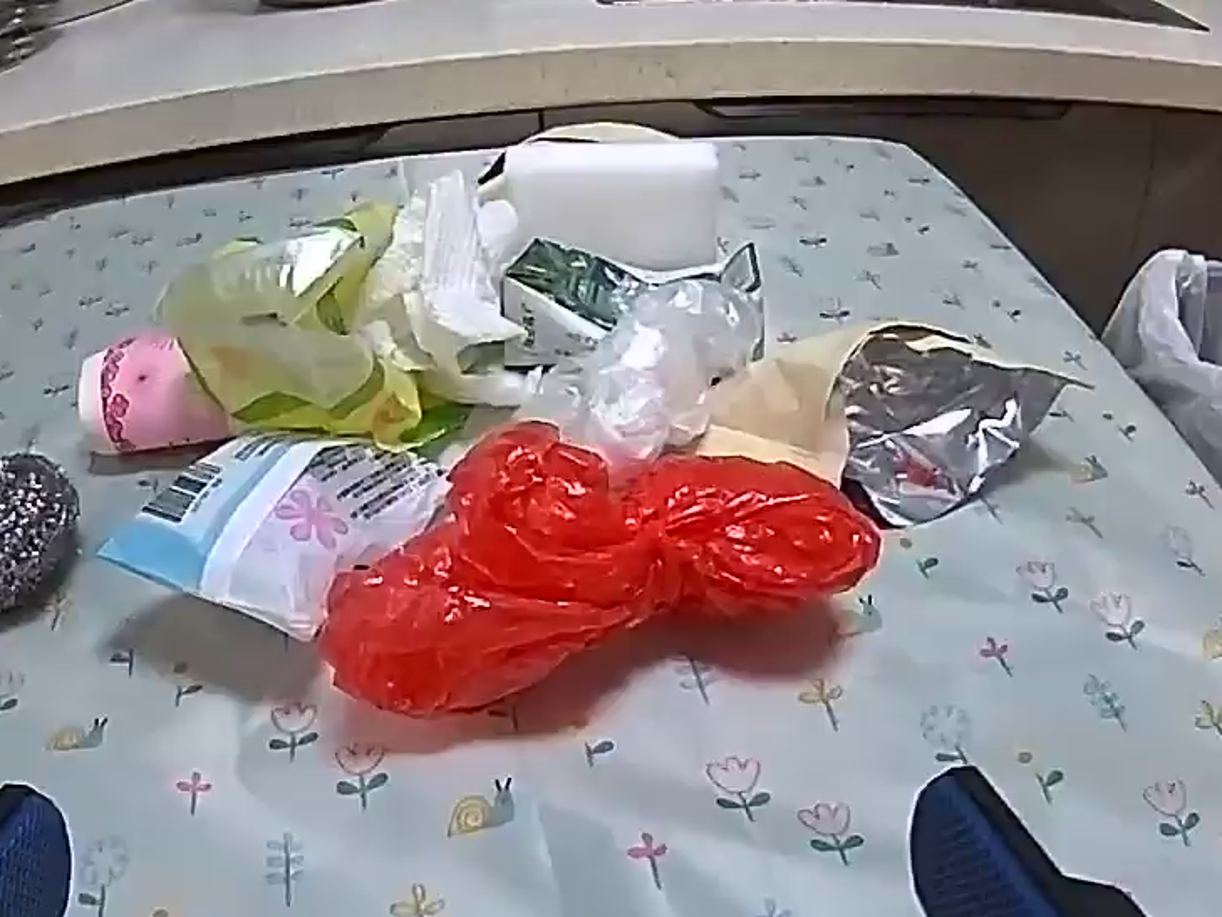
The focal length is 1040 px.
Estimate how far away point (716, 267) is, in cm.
47.8
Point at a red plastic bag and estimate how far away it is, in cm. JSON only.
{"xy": [538, 560], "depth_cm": 28.0}
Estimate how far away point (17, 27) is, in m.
0.887
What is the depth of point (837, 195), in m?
0.575
